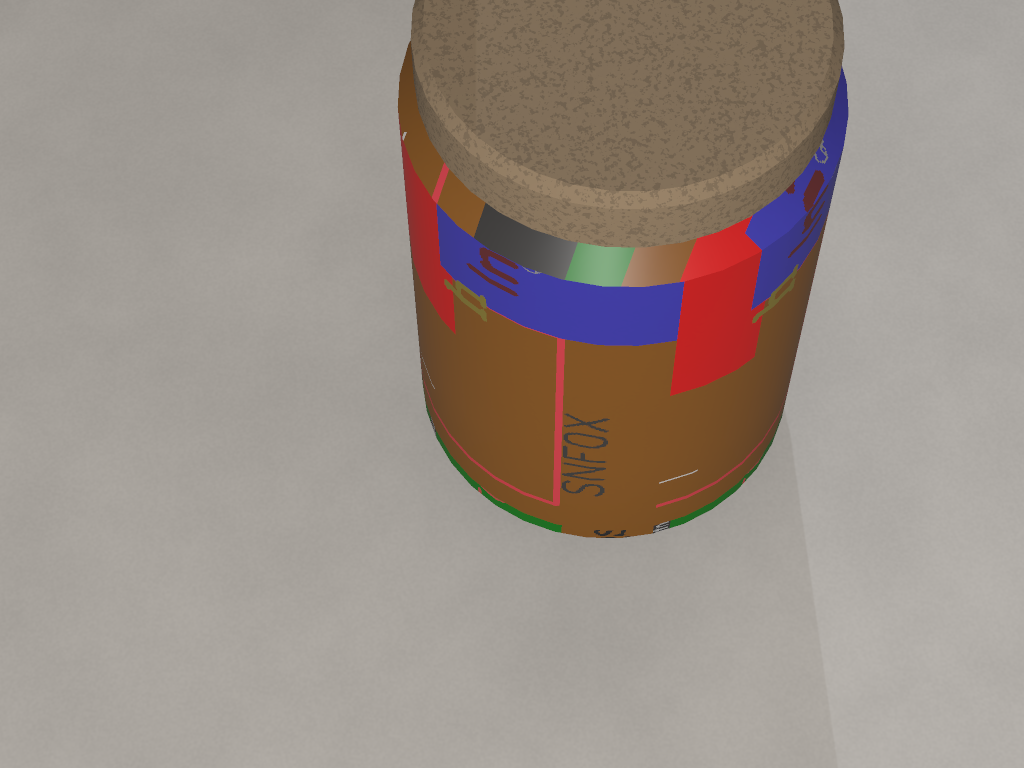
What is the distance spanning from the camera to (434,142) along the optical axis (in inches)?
13.51

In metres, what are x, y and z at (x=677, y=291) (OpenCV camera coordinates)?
(0.027, -0.015, 0.342)

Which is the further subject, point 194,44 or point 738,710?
point 194,44

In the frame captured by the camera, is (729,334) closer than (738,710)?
Yes

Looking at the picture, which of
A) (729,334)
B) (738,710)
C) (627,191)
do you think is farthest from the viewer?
(738,710)

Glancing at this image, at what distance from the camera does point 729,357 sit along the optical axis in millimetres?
371

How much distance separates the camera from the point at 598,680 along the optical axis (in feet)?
1.368

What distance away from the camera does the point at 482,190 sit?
0.337 m

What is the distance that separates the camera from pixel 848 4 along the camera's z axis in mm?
497

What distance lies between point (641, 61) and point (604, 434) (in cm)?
7.8

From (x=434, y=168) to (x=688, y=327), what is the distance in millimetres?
50

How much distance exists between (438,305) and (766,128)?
0.077 meters

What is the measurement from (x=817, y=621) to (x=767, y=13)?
0.136 metres

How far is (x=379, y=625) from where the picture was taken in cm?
42.3

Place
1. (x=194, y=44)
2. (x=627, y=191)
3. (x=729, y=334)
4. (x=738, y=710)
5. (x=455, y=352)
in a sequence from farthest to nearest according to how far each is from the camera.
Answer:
1. (x=194, y=44)
2. (x=738, y=710)
3. (x=455, y=352)
4. (x=729, y=334)
5. (x=627, y=191)

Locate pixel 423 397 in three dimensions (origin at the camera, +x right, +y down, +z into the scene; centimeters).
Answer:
(-1.9, 0.3, 44.8)

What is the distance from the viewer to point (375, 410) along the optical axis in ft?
1.464

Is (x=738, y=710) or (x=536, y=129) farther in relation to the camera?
(x=738, y=710)

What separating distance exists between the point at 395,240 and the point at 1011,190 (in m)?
0.138

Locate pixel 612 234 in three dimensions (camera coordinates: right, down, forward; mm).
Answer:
(16, -23, 332)

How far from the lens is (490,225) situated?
342mm

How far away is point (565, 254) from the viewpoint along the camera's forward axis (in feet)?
1.113

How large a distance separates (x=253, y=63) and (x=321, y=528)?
0.120 metres
